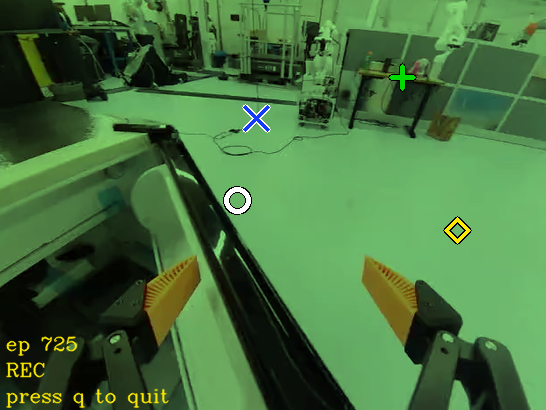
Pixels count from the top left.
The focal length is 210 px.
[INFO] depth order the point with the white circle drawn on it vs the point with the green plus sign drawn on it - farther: The point with the green plus sign drawn on it
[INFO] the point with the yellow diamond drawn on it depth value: 1.4 m
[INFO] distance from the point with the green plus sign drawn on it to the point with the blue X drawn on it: 2.1 m
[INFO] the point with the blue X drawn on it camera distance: 3.4 m
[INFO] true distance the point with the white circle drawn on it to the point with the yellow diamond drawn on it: 1.6 m
